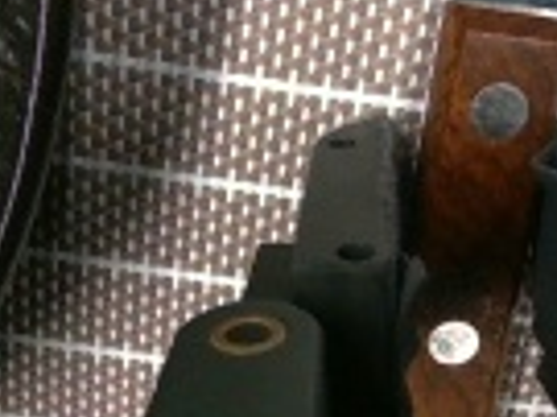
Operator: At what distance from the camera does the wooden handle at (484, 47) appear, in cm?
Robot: 8.5 centimeters
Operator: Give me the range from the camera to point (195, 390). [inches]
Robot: 2.7 inches
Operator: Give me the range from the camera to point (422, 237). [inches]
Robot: 3.6 inches
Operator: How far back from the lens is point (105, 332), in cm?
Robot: 11.8 centimeters
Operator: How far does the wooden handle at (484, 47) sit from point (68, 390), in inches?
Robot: 2.8 inches
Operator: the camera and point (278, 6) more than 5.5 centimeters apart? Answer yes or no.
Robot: yes
